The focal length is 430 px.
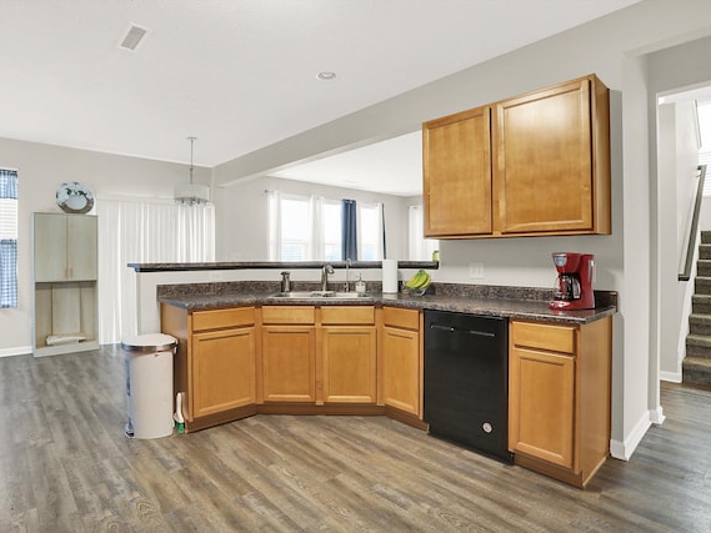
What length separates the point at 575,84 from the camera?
2.39 meters

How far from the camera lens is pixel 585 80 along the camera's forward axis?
2366 millimetres

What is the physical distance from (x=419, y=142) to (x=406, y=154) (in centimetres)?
63

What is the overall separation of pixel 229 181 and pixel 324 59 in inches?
146

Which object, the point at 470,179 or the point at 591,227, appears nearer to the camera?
the point at 591,227

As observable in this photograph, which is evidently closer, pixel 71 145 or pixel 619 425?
pixel 619 425

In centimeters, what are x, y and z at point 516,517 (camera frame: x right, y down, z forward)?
(73, 114, 198)

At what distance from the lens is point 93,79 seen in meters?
3.40

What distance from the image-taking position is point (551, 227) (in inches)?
99.0

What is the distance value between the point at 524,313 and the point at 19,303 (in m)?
5.86

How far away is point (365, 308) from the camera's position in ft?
10.5

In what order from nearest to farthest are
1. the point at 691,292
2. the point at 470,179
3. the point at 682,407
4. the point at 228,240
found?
the point at 470,179, the point at 682,407, the point at 691,292, the point at 228,240

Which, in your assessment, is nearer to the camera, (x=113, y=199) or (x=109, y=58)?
(x=109, y=58)

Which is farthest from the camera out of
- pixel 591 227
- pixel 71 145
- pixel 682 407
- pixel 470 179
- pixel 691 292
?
pixel 71 145

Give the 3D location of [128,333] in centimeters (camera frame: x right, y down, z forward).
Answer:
(-327, 97, 614)

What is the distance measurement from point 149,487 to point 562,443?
2.15 meters

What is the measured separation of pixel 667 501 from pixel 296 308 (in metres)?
2.37

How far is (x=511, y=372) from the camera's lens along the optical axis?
2.42 metres

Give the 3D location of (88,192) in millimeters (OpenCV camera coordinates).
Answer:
(-3538, -976, 5646)

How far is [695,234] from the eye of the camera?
181 inches

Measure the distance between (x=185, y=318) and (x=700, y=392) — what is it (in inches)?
166

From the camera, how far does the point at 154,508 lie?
80.5 inches

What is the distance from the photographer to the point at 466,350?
261 centimetres
